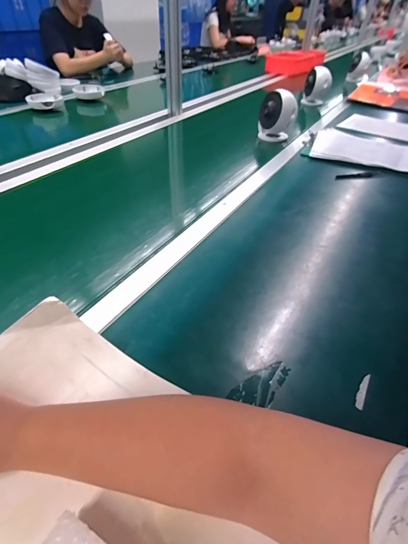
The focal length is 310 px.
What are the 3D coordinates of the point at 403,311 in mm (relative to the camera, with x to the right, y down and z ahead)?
(280, 55, 435)

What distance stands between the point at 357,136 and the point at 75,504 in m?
1.11

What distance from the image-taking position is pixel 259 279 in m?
0.48

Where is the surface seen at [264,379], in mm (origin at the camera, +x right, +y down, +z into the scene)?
(69, 122, 351)

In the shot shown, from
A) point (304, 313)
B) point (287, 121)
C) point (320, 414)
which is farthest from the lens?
point (287, 121)

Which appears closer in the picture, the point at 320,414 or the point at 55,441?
the point at 55,441

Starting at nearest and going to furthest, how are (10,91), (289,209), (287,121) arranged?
(289,209), (287,121), (10,91)

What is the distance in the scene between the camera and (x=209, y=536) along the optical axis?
0.25m

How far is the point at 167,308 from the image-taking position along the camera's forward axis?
0.42m

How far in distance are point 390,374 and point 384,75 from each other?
2081 mm

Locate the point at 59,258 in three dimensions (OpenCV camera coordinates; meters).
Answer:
(-0.234, -0.021, 0.502)

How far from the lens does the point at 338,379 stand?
13.97 inches

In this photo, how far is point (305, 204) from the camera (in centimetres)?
66.1

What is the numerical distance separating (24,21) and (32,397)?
2.63 m

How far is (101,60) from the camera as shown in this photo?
1.46 m

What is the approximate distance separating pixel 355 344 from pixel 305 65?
1856 mm

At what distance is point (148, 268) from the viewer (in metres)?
0.49

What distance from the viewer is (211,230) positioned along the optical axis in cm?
57.6

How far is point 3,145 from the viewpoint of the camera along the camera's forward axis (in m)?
2.12

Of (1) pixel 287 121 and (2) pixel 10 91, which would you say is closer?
(1) pixel 287 121

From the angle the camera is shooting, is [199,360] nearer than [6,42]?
Yes

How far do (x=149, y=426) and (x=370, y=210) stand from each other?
1.959 ft

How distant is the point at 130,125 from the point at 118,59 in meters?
0.65
